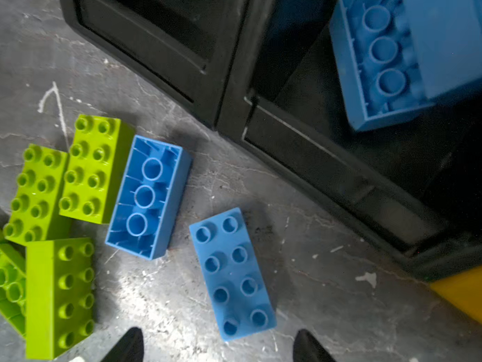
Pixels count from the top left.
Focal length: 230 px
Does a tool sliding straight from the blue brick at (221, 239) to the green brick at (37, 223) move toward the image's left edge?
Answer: yes
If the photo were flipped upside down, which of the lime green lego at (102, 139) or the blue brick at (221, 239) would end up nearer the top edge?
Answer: the blue brick
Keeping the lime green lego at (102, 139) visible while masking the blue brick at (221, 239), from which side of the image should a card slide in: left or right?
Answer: right
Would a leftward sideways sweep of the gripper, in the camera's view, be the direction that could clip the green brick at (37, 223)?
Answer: yes
